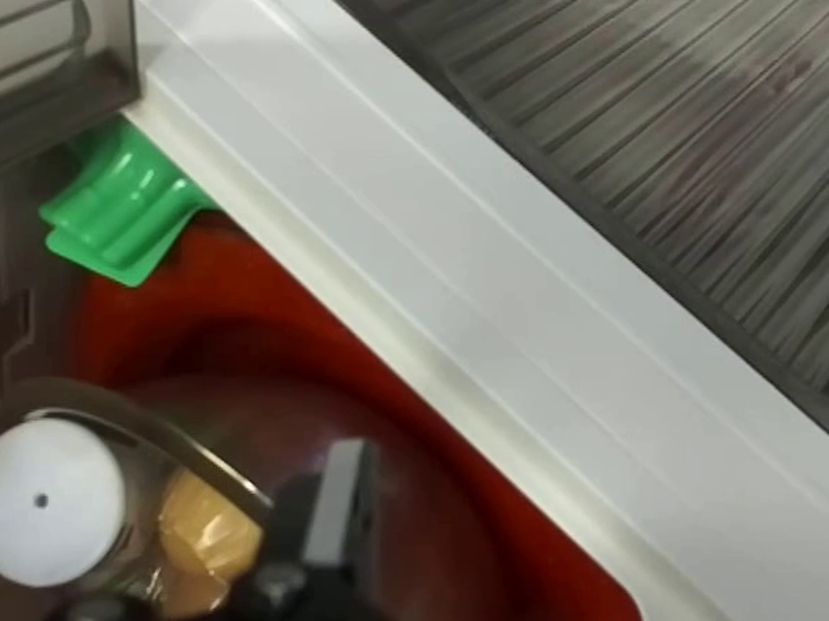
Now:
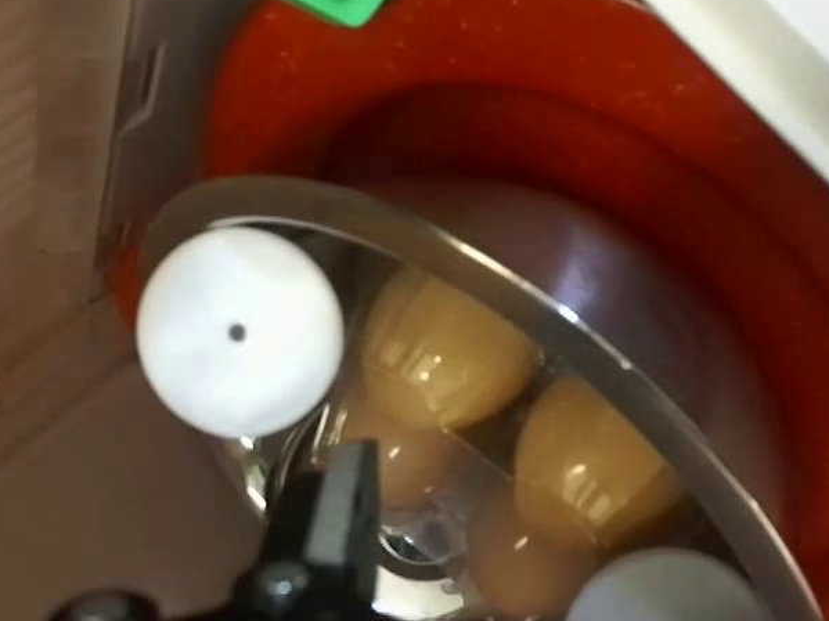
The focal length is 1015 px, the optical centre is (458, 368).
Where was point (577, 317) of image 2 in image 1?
[261, 501]
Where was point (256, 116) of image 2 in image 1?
[109, 342]
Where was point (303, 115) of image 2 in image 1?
[143, 341]
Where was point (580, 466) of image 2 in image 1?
hidden
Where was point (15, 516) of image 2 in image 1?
out of view
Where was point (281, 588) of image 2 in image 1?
on the gripper
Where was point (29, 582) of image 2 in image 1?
out of view
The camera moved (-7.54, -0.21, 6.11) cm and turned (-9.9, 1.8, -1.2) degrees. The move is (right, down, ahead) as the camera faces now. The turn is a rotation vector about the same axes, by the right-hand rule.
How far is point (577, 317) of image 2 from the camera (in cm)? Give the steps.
Same point in image 1: (261, 501)
Lens distortion: small
Without the rotation = (261, 501) rotated by (9.9, -1.8, 1.2) degrees = (228, 321)
Parallax in x = 228 - 577 = -349 px
Pixels from centre = 228 - 458 = -230 px
Depth = (focal length · move right - pixels from centre · move ahead) / parallax = (1015 · (-7.54) - (-230) · 6.11) / (-349) = (-7653.1 - (-1405.3)) / (-349) = -6247.8 / (-349) = 17.9 cm
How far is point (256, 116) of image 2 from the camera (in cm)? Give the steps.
Same point in image 1: (109, 342)
Lens distortion: small
Without the rotation = (109, 342) rotated by (9.9, -1.8, 1.2) degrees = (68, 155)
Parallax in x = 68 - 256 = -188 px
Pixels from centre = 68 - 458 = -390 px
Depth = (focal length · move right - pixels from centre · move ahead) / parallax = (1015 · (-7.54) - (-390) · 6.11) / (-188) = (-7653.1 - (-2382.9)) / (-188) = -5270.2 / (-188) = 28.0 cm
